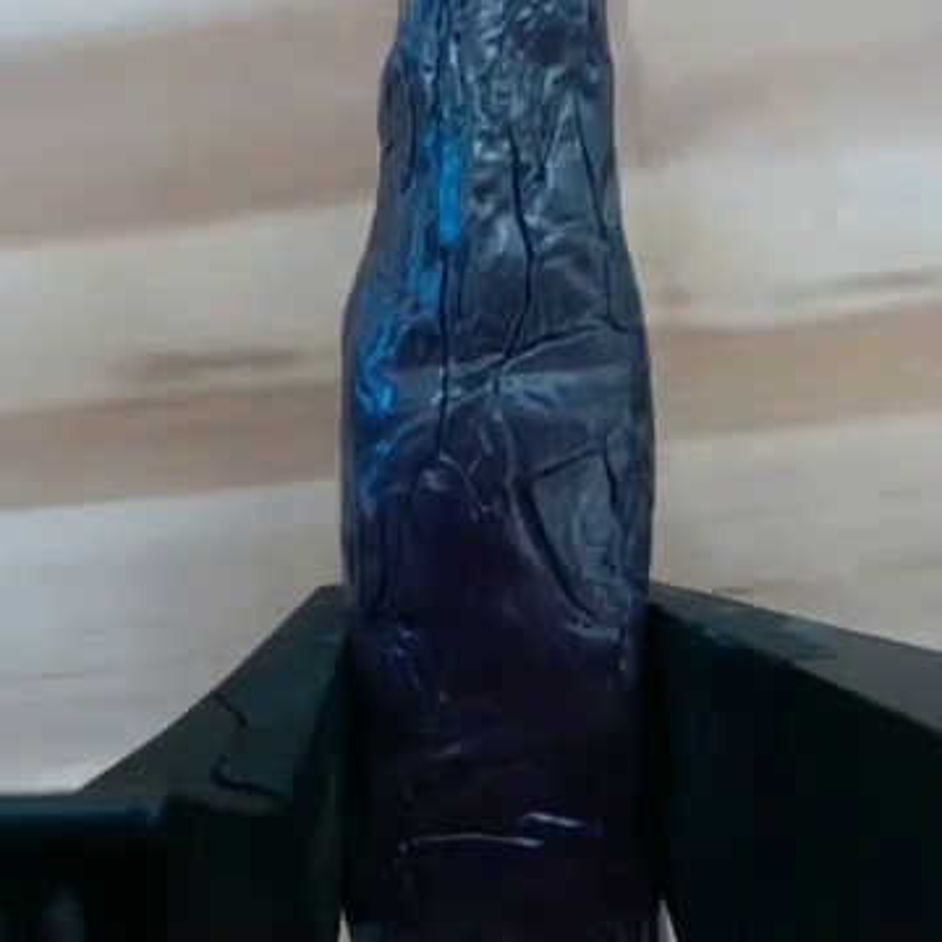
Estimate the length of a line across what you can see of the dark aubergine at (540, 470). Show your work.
Real span ~ 3.1 cm
Edges: (344, 470), (652, 470)
Span in pixels = 652 - 344 = 308 px
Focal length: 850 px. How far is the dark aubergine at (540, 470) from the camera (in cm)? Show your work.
Distance = focal length * real span / span in pixels = 850 * 3.1 / 308 = 8.6 cm
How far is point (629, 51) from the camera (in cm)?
13.9
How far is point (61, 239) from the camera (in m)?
0.142
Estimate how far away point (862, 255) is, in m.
0.137
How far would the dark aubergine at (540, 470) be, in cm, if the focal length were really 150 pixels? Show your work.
Distance = focal length * real span / span in pixels = 150 * 3.1 / 308 = 1.5 cm
